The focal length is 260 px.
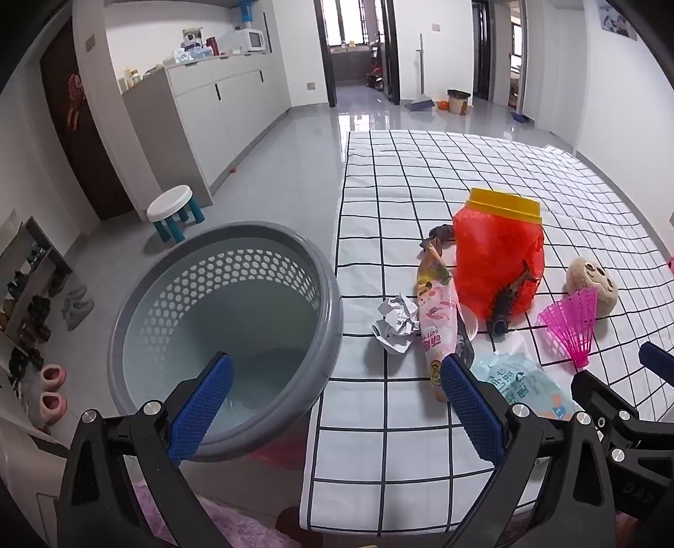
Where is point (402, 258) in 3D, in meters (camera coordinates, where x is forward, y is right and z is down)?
(0.259, 0.066, -0.024)

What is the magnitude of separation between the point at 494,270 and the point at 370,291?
11.1 cm

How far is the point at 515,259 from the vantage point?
18.0cm

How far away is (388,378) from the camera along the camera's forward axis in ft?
0.598

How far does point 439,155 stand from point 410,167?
0.095 metres

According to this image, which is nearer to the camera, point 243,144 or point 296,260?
point 296,260

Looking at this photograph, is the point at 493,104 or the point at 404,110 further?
the point at 493,104

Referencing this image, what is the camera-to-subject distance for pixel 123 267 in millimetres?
1056

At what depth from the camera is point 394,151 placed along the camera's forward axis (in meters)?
0.439

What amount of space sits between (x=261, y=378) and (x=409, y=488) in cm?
33.3

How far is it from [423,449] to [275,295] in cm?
27.7

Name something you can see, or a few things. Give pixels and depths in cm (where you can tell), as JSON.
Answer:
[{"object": "pink snack wrapper", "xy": [438, 333], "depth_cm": 16.9}, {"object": "small white stool", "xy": [173, 211], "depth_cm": 96.6}, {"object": "crumpled paper ball", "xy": [394, 323], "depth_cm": 18.5}, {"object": "grey perforated basket", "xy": [329, 295], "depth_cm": 21.1}, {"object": "shoe rack", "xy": [30, 295]}]

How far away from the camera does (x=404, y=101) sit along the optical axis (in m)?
2.407

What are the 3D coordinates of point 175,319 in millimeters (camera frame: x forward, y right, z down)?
(310, -228, 52)

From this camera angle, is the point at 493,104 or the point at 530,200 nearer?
the point at 530,200

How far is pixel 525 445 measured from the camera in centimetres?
4.5

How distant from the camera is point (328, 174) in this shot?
1346 millimetres

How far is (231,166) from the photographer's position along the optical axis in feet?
4.884
